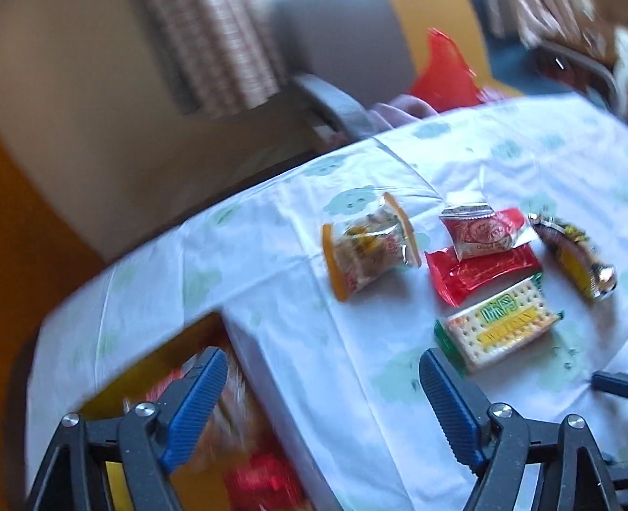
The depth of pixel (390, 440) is 17.0 cm.
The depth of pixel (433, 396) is 8.9 cm.
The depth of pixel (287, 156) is 134.2 cm.
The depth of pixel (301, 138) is 129.2 cm.
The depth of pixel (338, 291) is 26.6 cm.
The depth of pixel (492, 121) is 37.5 cm.
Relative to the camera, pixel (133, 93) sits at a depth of 92.1 cm.
